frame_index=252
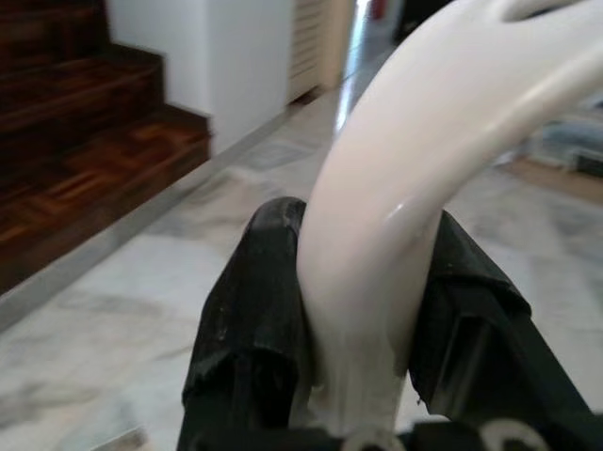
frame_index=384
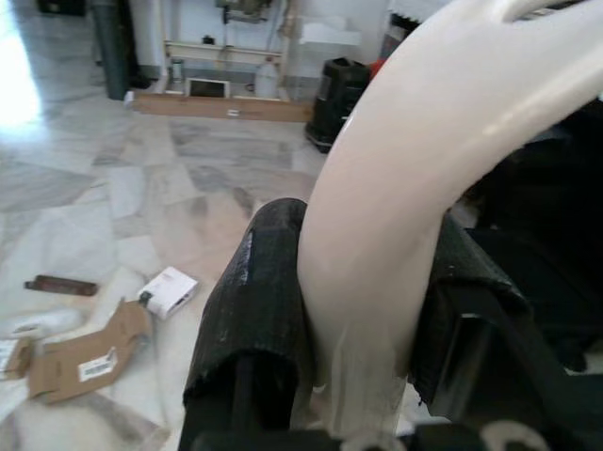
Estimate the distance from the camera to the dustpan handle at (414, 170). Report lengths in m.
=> Measured from the camera, the dustpan handle at (414, 170) is 0.082 meters away.
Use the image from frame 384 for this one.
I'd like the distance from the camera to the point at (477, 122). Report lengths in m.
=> The point at (477, 122) is at a depth of 0.075 meters.
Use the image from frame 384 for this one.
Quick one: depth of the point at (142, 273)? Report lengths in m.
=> The z-distance from the camera to the point at (142, 273) is 1.153 meters.
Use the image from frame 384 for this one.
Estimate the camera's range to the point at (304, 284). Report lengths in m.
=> The camera is separated from the point at (304, 284) by 0.064 meters.
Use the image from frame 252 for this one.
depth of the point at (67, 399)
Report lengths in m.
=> The distance between the lens and the point at (67, 399) is 0.800 meters.
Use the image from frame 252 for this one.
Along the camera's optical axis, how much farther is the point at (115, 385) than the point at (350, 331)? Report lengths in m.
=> The camera's distance to the point at (115, 385) is greater than its distance to the point at (350, 331) by 0.761 meters.
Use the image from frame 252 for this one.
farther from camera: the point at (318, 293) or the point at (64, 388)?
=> Comparing the point at (64, 388) and the point at (318, 293), the more distant object is the point at (64, 388).
